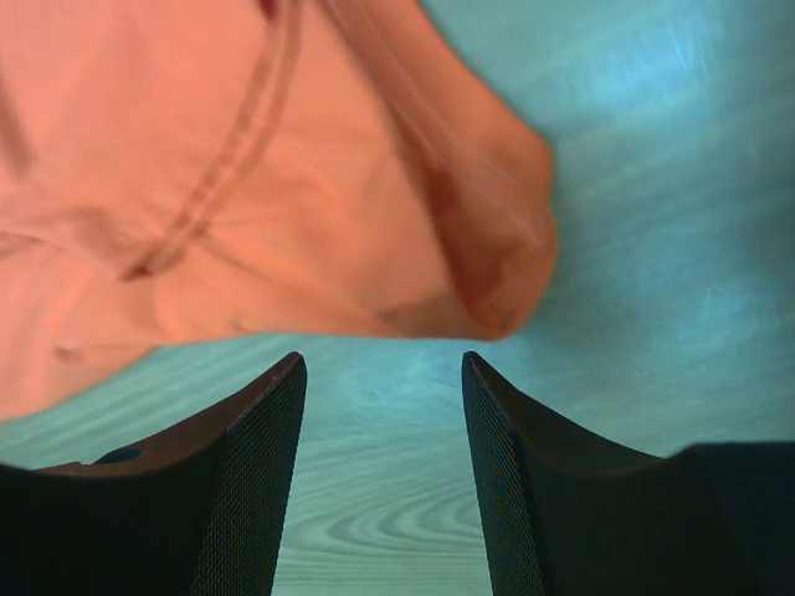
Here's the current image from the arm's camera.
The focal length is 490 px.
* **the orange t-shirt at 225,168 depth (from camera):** 20 cm
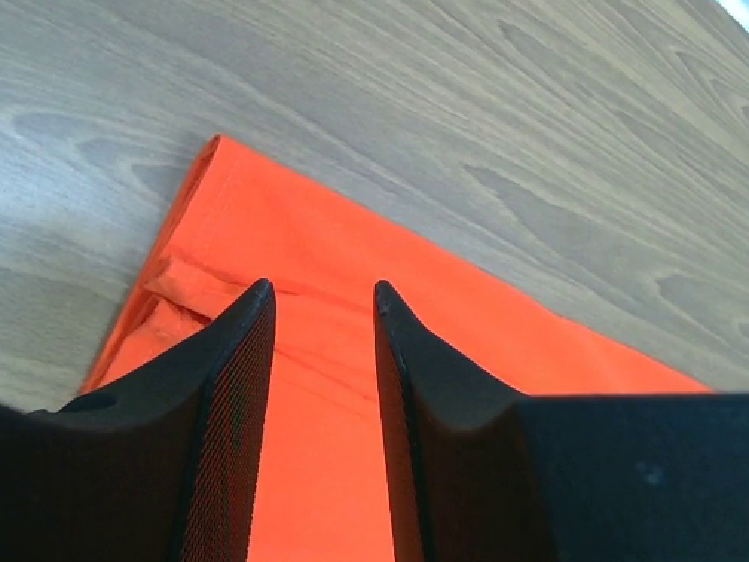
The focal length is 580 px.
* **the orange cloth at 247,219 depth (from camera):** 28 cm
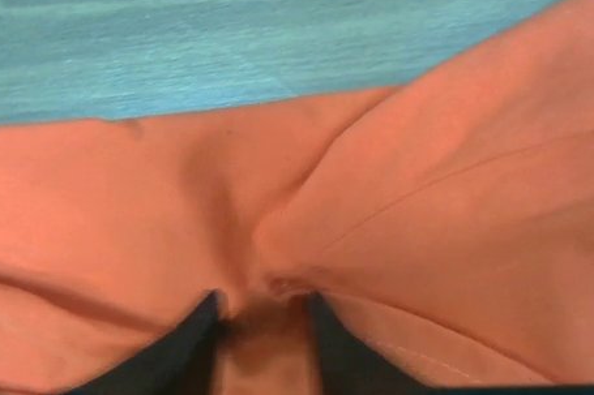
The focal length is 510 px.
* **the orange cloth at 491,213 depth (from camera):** 15 cm
